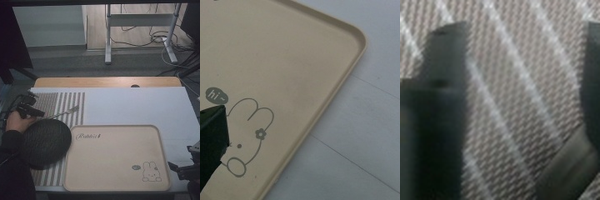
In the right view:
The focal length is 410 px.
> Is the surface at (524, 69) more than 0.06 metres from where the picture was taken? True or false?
True
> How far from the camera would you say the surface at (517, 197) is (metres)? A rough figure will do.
Approximately 0.12 metres.
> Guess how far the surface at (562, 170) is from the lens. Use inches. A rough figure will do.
About 5 inches.
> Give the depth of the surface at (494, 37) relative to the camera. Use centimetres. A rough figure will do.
The depth is 12 centimetres.
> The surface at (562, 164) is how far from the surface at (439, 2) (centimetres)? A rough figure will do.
About 6 centimetres apart.
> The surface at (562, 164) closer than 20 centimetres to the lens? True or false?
True
